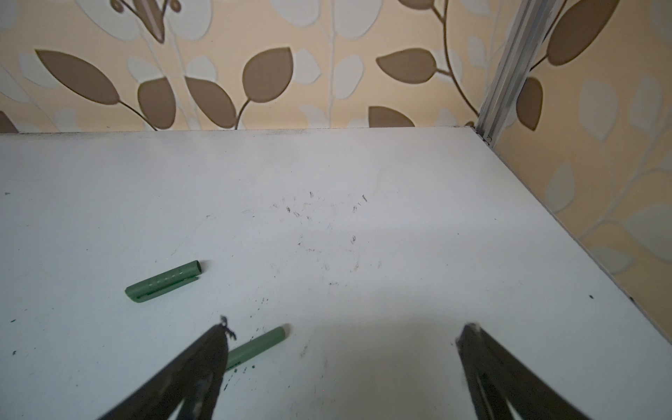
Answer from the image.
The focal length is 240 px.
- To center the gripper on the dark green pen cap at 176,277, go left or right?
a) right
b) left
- b)
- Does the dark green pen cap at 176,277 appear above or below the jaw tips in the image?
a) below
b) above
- b)
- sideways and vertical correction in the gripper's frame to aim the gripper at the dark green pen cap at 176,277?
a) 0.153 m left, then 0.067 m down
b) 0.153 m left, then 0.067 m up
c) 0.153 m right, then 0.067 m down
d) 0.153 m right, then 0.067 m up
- a)
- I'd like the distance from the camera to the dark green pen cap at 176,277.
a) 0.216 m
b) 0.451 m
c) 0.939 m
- a)
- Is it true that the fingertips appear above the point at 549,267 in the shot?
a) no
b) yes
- a)
